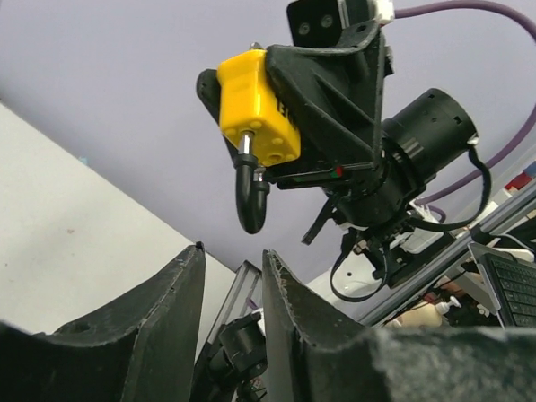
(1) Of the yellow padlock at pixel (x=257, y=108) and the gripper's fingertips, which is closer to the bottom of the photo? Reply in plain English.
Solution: The gripper's fingertips are nearer the bottom of the photo than the yellow padlock at pixel (x=257, y=108).
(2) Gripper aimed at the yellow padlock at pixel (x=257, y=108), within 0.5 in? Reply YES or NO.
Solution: NO.
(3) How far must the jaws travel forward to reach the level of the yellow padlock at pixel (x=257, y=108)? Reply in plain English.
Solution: The approach-axis offset between the TCP and the yellow padlock at pixel (x=257, y=108) is 5.3 cm.
